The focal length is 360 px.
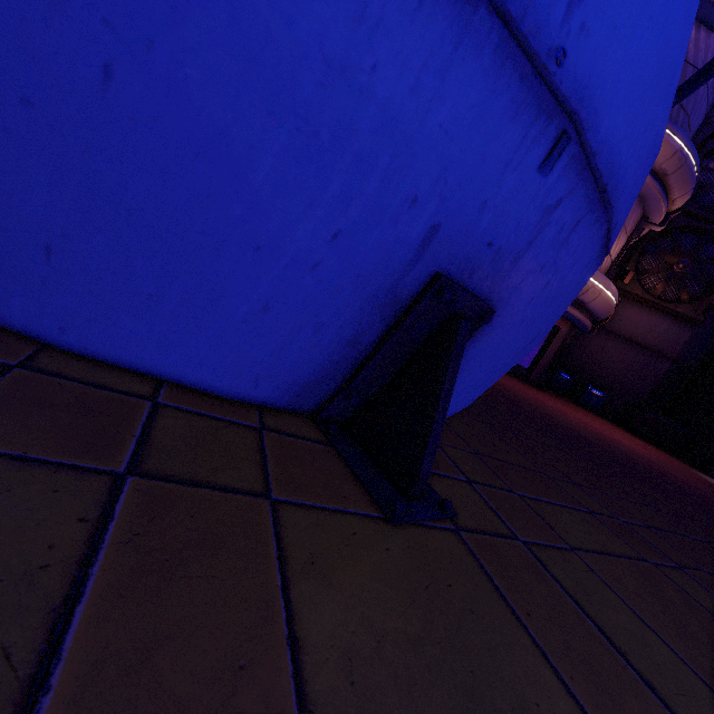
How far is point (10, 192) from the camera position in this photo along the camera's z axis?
1.09 metres

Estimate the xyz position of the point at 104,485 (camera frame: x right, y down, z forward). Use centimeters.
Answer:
(-68, 35, 96)

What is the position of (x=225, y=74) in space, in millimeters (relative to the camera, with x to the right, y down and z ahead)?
(-368, -793, 1001)

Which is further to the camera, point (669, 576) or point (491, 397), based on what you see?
point (491, 397)

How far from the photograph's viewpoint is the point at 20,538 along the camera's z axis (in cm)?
75

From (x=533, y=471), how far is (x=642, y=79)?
2.67 metres

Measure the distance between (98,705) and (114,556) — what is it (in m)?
0.28

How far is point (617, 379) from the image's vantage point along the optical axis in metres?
18.7

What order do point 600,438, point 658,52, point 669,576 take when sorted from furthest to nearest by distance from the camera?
point 600,438
point 669,576
point 658,52

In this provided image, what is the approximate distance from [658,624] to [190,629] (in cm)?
210

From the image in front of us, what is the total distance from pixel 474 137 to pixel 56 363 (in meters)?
1.76

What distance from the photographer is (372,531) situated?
131cm

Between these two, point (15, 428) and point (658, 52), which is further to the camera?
point (658, 52)

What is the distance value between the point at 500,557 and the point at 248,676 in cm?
122

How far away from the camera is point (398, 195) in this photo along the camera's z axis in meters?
1.29

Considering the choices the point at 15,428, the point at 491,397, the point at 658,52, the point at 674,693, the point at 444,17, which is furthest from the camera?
the point at 491,397

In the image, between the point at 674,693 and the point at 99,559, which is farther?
the point at 674,693

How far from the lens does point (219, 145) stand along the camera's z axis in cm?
107

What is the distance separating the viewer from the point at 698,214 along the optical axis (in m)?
16.6

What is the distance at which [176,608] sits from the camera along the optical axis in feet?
2.52

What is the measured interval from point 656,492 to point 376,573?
579 centimetres

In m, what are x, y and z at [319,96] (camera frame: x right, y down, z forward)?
(-0.11, -0.78, 1.08)

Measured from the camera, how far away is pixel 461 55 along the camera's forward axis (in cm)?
114
